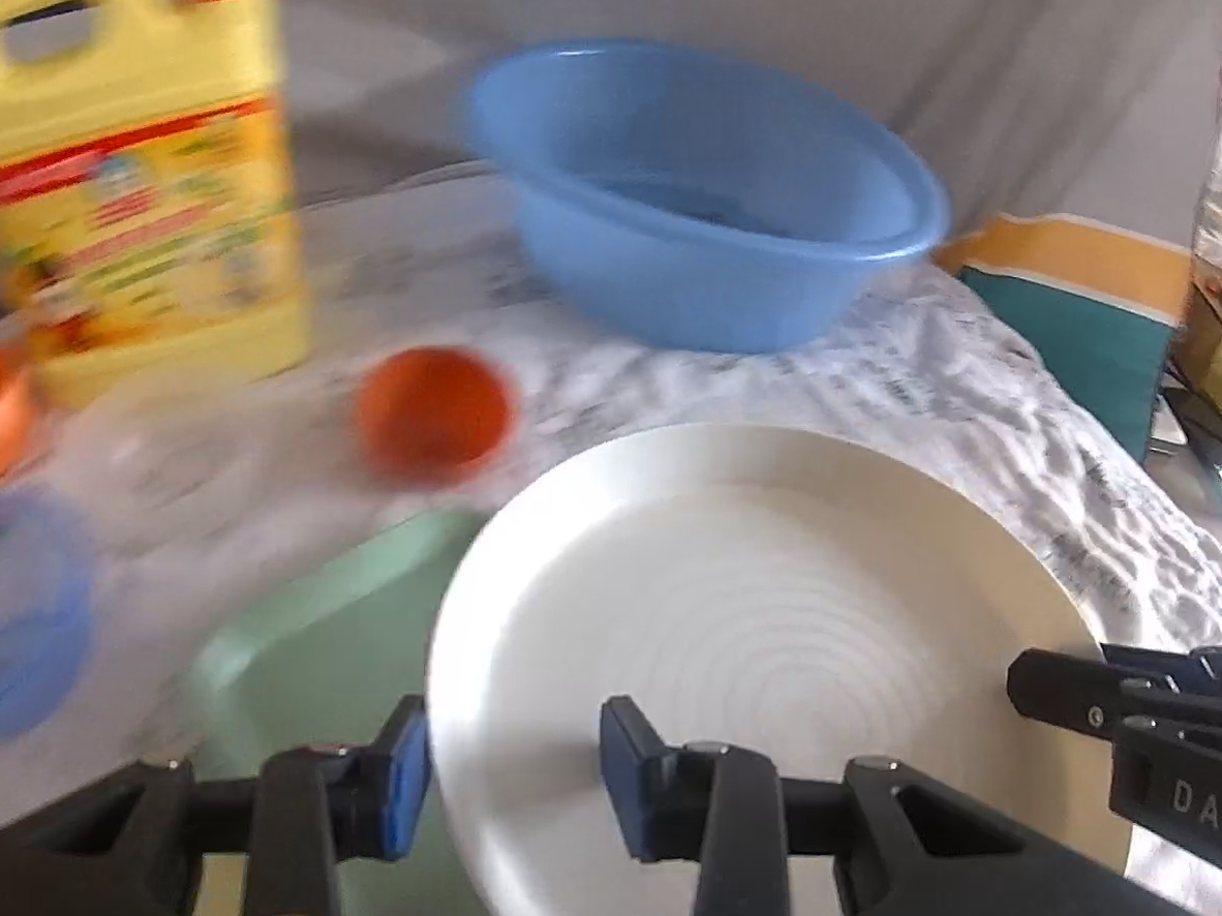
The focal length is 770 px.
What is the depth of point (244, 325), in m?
0.36
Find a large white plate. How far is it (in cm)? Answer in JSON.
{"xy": [756, 610], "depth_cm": 19.1}
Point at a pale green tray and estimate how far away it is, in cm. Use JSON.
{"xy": [342, 631], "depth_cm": 28.2}
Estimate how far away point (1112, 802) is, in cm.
12.9
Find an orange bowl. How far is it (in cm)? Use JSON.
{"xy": [435, 419], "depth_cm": 33.8}
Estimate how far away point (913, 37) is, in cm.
43.4
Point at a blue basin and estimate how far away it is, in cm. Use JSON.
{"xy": [704, 186], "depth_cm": 49.9}
